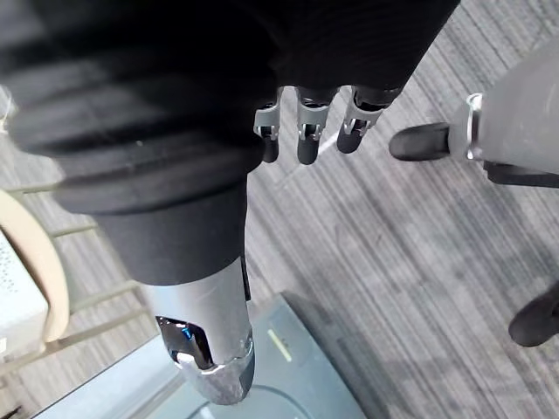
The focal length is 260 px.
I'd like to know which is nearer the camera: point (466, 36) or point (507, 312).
It looks like point (466, 36) is nearer.
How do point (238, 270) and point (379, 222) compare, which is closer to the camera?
I'd say point (238, 270).
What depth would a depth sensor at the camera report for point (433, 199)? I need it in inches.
Somewhere near 22.9 inches.
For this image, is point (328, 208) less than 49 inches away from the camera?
yes
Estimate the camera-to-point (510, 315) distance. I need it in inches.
Roughly 22.3 inches from the viewpoint.
